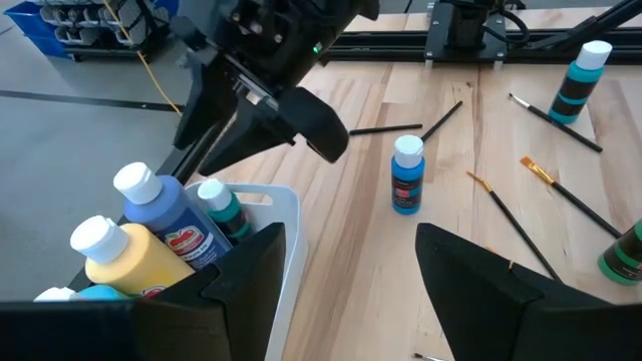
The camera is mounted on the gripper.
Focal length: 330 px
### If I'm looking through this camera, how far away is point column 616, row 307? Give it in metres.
0.042 metres

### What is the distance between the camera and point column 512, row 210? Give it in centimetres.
36.0 centimetres

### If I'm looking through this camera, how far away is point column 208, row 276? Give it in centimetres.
7.0 centimetres

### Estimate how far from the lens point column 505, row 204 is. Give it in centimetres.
36.6 centimetres

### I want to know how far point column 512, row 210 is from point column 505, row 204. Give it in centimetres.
1.0 centimetres

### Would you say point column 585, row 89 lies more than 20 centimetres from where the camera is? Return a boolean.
true

